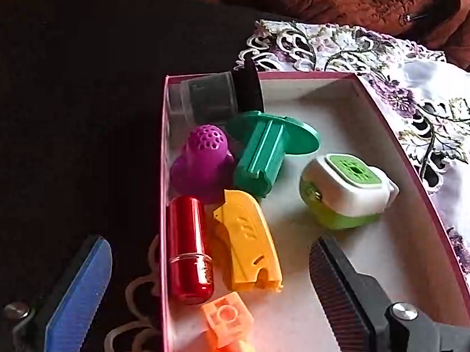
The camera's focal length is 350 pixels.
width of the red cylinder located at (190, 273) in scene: 2.5 cm
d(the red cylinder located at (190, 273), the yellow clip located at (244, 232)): 4.2 cm
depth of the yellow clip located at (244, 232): 21.0 cm
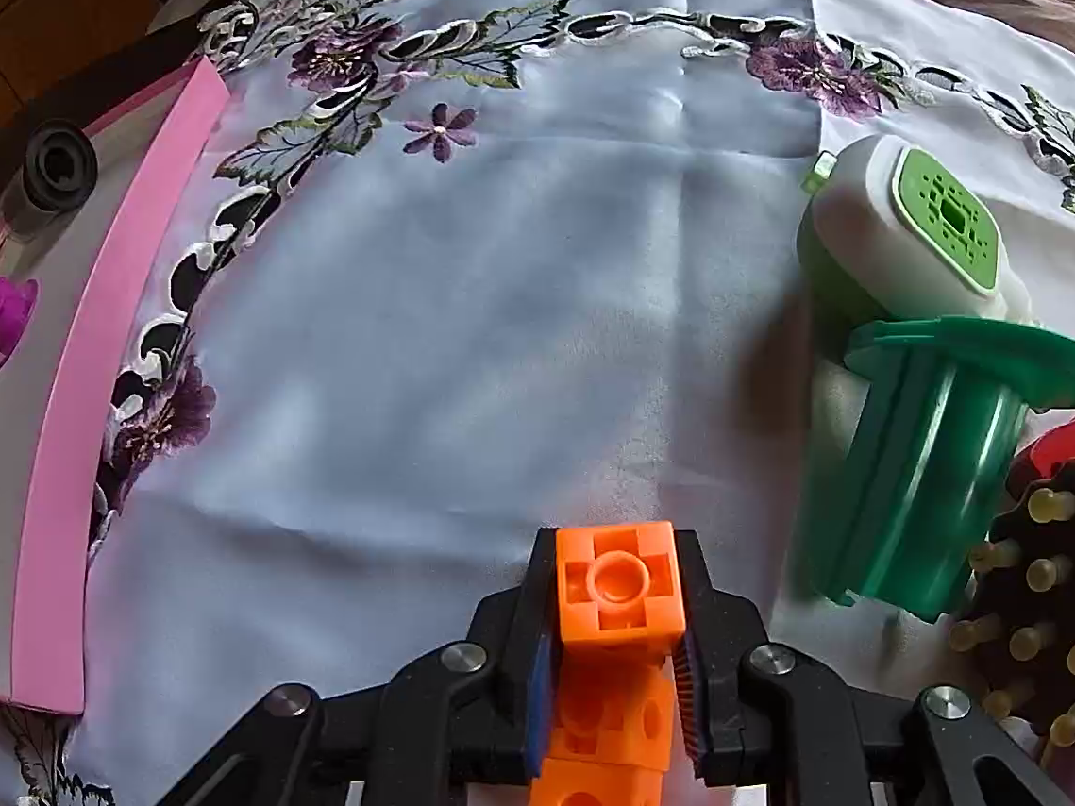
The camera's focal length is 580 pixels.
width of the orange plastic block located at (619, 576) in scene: 2.0 cm
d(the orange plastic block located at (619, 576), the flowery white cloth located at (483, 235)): 11.7 cm
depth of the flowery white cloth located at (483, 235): 17.0 cm
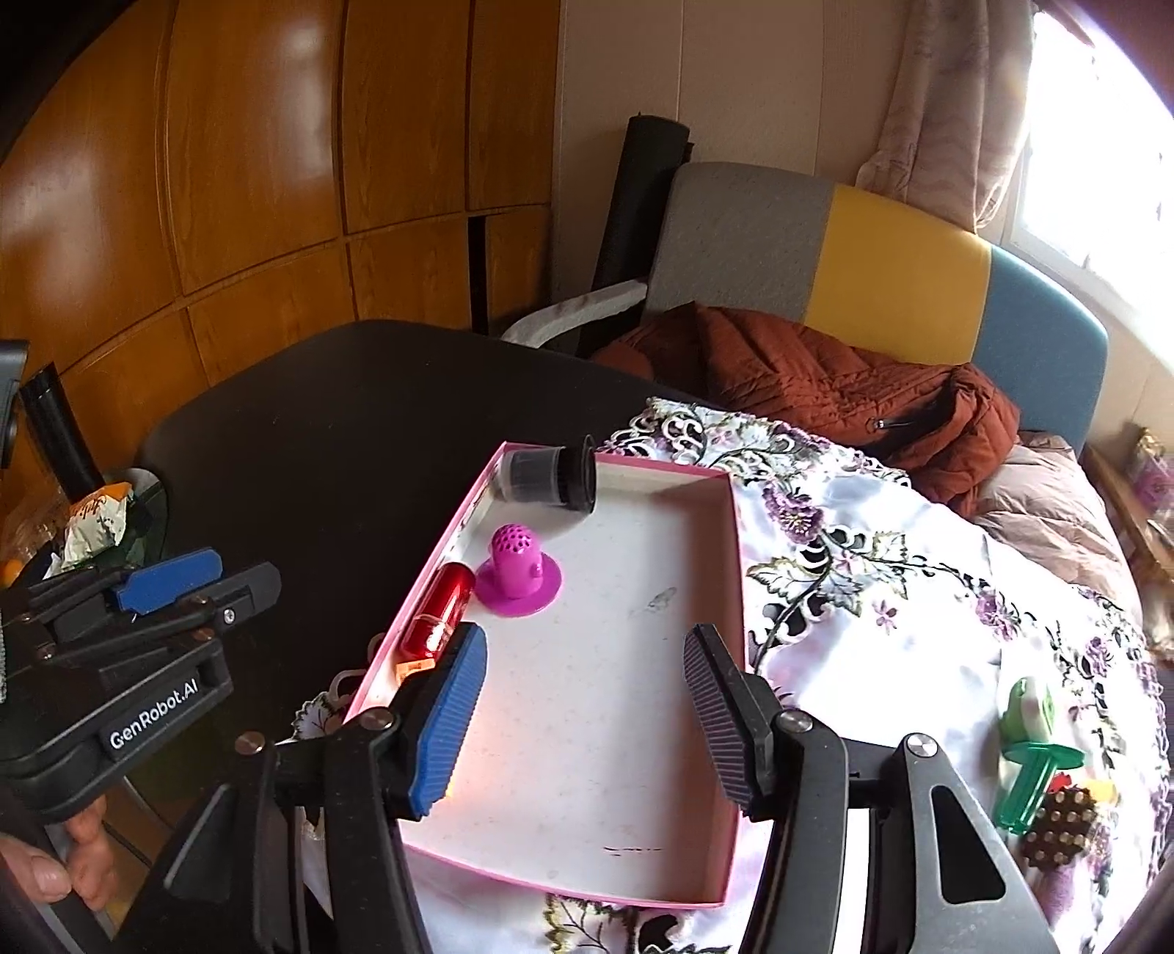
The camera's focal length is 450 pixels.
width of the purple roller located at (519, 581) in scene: 5.0 cm
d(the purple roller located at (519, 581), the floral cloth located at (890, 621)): 26.9 cm
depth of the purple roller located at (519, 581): 27.3 cm
